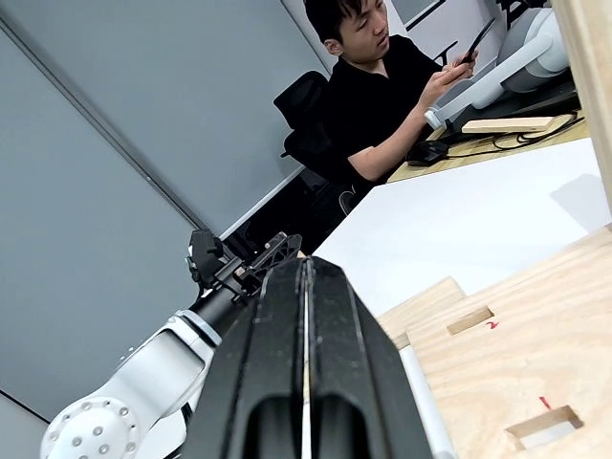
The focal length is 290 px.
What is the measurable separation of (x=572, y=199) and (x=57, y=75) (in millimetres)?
1567

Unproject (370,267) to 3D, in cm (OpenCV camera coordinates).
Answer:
(9.8, 3.2, 43.4)

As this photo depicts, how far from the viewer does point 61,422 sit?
18.9 cm

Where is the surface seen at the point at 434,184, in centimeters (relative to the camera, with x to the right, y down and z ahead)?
(22.3, -10.8, 50.2)

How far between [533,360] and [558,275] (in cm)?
7.5

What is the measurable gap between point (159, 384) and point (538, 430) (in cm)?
24.5

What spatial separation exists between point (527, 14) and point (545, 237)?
0.441 meters

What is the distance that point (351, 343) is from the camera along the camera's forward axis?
61 millimetres

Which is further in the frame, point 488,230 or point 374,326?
point 488,230

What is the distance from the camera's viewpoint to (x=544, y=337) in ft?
0.628

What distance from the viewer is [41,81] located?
105.9 centimetres

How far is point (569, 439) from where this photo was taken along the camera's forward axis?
0.476 feet

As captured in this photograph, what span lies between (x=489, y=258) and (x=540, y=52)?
0.373m

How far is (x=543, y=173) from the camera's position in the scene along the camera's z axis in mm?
346

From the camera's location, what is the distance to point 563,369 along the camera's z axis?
0.170 metres

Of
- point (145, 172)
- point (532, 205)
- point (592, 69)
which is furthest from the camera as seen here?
point (145, 172)

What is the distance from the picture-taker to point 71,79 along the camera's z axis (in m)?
1.105

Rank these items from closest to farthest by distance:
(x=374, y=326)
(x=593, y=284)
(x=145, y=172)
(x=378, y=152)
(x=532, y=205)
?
1. (x=374, y=326)
2. (x=593, y=284)
3. (x=532, y=205)
4. (x=378, y=152)
5. (x=145, y=172)

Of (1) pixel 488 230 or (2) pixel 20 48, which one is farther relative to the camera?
(2) pixel 20 48

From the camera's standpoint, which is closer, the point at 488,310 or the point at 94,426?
the point at 94,426

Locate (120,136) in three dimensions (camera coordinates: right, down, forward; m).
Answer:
(-0.763, -0.453, 1.195)

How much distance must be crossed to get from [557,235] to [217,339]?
1.047ft

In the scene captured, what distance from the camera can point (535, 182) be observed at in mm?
343
